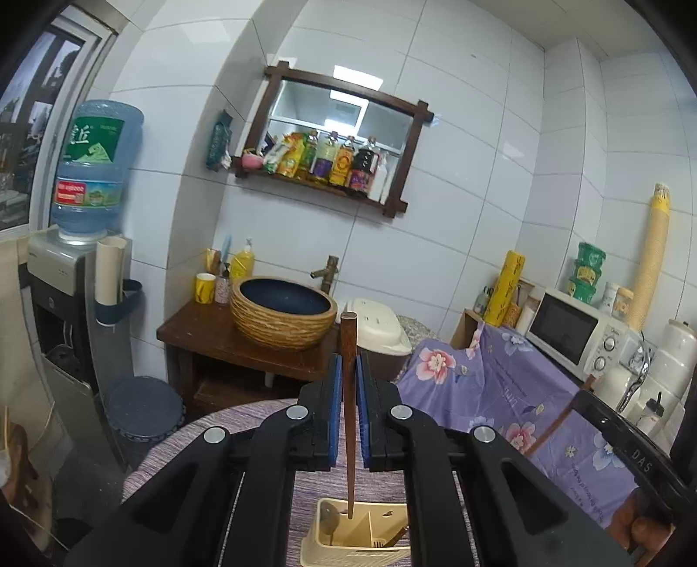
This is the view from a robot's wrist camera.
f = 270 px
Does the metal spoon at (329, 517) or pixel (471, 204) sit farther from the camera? pixel (471, 204)
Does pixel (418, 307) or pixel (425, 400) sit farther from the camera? pixel (418, 307)
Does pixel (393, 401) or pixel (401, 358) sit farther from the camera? pixel (401, 358)
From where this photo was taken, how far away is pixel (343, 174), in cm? 97.1
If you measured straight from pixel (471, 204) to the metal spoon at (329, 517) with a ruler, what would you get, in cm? 130.5
